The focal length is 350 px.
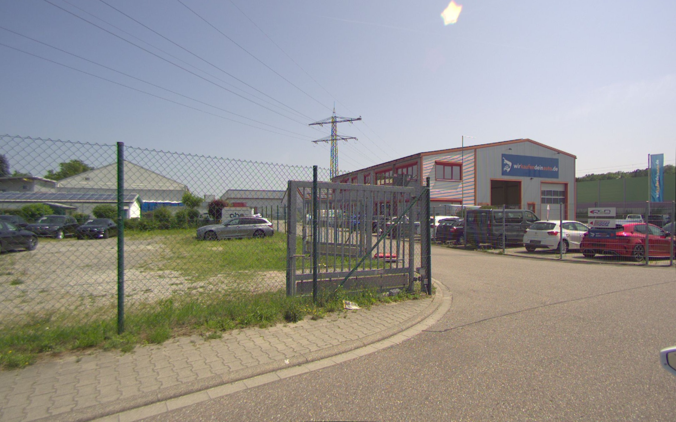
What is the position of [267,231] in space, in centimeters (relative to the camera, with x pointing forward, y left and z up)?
(2184, 460, -110)

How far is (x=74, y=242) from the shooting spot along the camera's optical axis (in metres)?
19.4

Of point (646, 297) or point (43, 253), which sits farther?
point (43, 253)

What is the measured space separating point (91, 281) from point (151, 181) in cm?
6293

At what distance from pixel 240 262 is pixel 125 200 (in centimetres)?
4798

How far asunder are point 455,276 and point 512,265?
3.20m

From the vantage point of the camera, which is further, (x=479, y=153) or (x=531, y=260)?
(x=479, y=153)

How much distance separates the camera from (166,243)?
701 inches

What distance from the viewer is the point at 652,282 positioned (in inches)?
300

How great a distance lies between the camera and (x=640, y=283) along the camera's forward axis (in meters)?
7.42

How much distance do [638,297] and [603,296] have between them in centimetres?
55

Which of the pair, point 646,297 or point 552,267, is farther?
point 552,267

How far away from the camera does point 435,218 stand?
73.2 feet

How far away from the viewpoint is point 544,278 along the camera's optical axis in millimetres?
8178

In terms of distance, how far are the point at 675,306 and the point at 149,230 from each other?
31431 mm

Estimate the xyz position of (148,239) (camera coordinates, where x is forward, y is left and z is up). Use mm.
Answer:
(20747, 11522, -1496)

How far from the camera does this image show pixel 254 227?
21568mm

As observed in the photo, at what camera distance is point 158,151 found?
3.95m

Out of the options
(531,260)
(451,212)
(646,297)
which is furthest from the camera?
(451,212)

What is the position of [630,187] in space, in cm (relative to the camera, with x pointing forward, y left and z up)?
(5391, -4513, 394)

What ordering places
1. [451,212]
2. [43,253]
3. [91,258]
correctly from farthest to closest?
[451,212] → [43,253] → [91,258]

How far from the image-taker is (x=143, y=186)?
63.6 m

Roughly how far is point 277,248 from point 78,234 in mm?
17733
